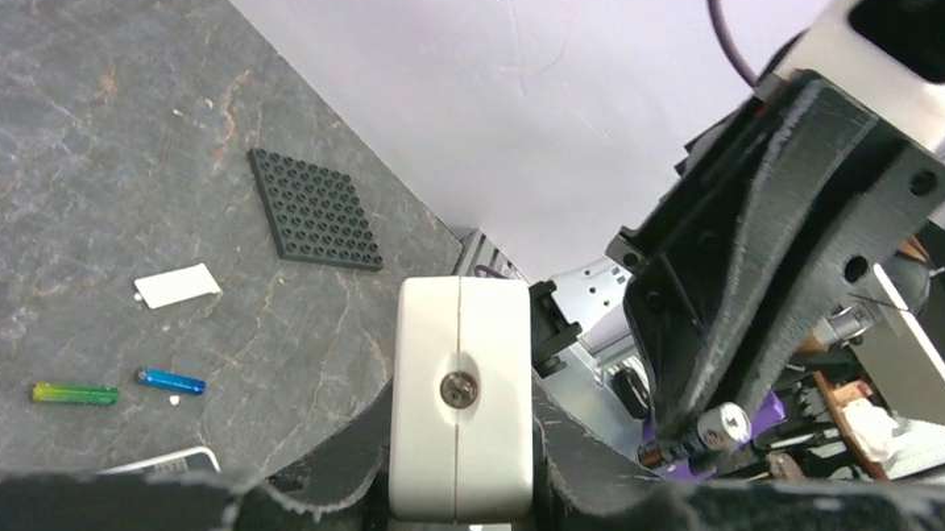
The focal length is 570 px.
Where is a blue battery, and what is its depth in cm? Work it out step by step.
Location: (156, 378)
Edges: (138, 374), (204, 389)
Apparent span = sqrt((204 - 138)**2 + (389 - 374)**2) = 68 px
Physical span ~ 4.3 cm
Distance = focal length * physical span / apparent span = 570 * 4.3 / 68 = 36.0 cm
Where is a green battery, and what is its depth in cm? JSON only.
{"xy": [48, 394], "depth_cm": 31.8}
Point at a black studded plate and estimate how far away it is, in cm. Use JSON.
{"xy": [311, 203], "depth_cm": 58.5}
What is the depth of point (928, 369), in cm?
87.7
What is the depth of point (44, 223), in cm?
37.6
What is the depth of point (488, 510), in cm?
7.3
